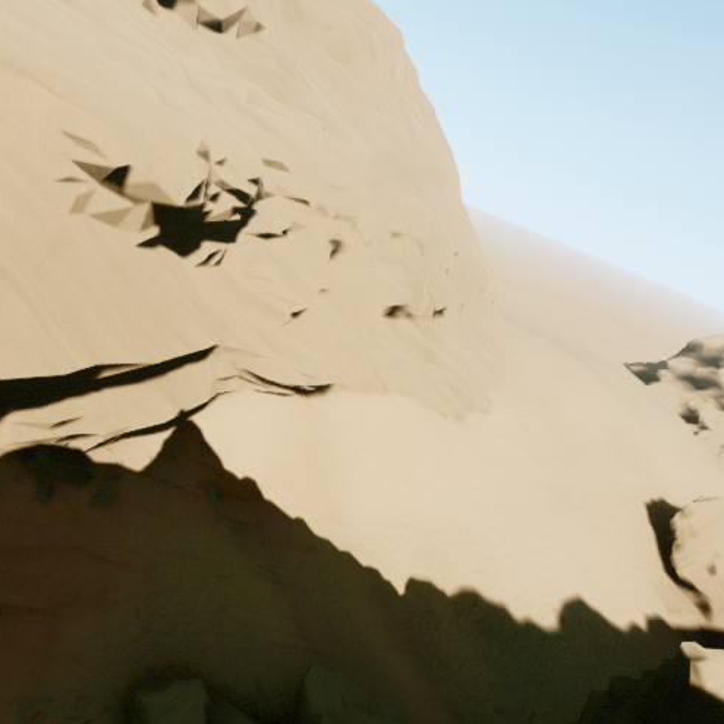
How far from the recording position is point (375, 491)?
22.7m

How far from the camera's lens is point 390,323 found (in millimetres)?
26257

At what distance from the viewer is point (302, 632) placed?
14.9 metres

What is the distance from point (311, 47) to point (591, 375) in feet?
130

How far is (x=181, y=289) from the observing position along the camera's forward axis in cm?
1539

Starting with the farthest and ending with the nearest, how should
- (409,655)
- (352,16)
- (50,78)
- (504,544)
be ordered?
(352,16)
(504,544)
(409,655)
(50,78)

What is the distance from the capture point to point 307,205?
20.1 m

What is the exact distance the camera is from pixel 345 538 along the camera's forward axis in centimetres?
1989

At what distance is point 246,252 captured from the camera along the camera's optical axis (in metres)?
18.6

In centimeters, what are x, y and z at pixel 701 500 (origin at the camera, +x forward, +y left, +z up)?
(3024, -2215, -906)

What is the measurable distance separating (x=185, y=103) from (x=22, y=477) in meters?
11.1

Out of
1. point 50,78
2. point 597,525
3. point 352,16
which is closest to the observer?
point 50,78

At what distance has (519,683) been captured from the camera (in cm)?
1858

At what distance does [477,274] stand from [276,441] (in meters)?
23.8

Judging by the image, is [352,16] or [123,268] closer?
[123,268]

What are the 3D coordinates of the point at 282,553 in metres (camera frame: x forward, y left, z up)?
(17.03, 2.92, -7.02)

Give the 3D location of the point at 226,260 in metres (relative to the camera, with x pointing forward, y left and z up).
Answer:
(18.35, 5.26, 3.94)

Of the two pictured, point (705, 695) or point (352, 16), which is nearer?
point (705, 695)

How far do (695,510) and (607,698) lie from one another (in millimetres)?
25218

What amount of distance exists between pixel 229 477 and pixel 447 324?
18.7 meters

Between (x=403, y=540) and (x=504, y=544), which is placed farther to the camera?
(x=504, y=544)

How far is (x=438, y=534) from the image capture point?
23.1 metres

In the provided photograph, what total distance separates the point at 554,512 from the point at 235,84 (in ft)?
88.8
